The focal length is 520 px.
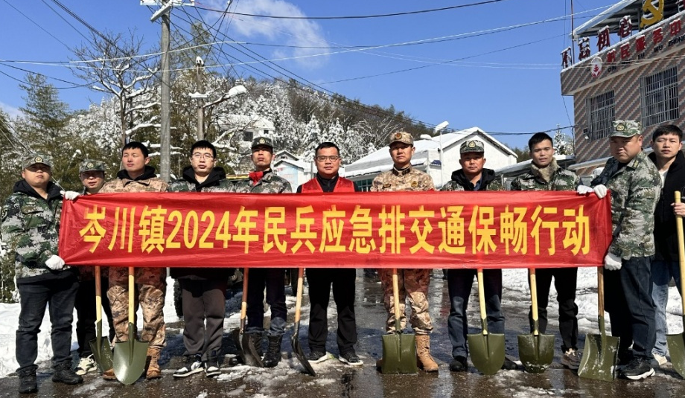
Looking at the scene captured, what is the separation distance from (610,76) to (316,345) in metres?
19.8

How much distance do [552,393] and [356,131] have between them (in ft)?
207

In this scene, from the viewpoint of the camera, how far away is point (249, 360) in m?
4.51

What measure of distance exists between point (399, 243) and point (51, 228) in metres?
2.88

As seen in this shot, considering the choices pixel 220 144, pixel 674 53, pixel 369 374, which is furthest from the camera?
pixel 220 144

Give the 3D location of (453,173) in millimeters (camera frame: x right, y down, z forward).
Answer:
(1023, -233, 4780)

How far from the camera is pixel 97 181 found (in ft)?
16.3

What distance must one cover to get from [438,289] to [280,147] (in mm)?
58101

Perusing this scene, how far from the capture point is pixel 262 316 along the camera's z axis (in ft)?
15.7

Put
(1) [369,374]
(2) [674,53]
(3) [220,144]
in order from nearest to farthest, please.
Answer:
(1) [369,374], (2) [674,53], (3) [220,144]

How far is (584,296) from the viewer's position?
758 centimetres

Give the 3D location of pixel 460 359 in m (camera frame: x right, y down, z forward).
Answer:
(0.98, 1.34, 4.32)

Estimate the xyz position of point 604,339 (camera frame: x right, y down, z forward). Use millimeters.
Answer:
(2048, 1098, 4047)

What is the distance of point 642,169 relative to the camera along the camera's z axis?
404 cm

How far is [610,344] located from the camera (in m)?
4.04

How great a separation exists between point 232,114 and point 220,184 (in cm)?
4000

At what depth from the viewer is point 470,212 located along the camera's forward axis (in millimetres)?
4430

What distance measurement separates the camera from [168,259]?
438cm

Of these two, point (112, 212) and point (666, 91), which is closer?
point (112, 212)

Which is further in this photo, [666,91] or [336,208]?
[666,91]

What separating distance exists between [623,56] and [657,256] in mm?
18135

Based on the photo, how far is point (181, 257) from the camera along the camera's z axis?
4392 mm

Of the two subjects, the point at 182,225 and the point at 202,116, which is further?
the point at 202,116
